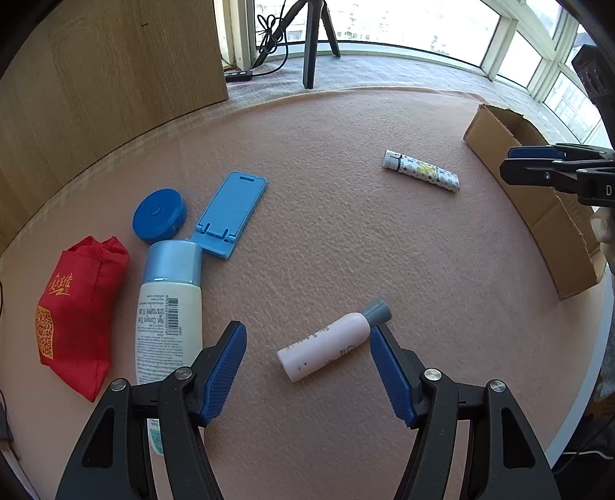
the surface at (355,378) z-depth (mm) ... 131
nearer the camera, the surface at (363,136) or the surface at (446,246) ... surface at (446,246)
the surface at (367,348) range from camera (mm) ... 140
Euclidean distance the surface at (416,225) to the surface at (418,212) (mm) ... 14
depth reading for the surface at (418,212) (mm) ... 191
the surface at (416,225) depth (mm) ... 185
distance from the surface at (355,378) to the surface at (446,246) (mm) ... 129
